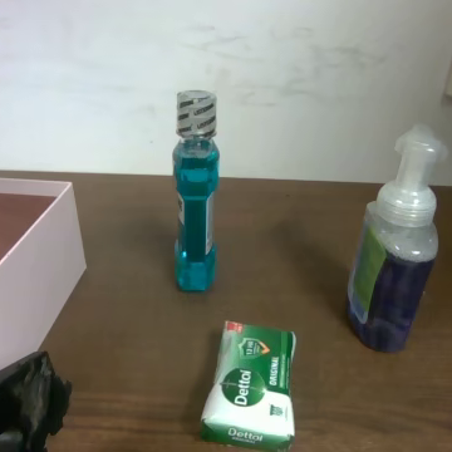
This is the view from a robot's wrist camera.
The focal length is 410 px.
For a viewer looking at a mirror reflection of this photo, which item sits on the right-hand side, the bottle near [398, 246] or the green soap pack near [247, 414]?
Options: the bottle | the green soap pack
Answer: the green soap pack
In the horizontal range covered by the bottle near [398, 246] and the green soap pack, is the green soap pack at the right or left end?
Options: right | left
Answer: left
